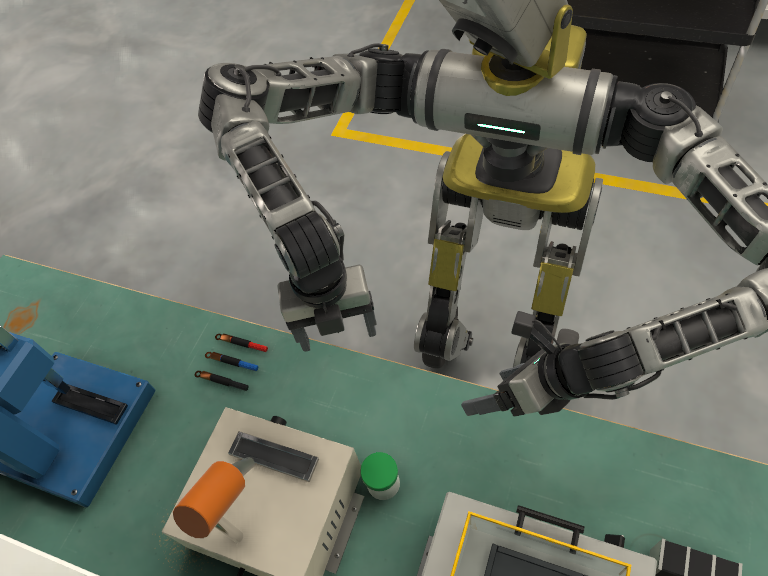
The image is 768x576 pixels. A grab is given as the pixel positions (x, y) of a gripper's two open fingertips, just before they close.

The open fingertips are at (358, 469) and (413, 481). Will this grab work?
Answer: No

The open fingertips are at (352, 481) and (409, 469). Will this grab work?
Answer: No

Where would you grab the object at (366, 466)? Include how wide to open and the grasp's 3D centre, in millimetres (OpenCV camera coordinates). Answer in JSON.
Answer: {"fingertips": [[378, 449], [392, 503]], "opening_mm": 88, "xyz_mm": [2, 288, 996]}

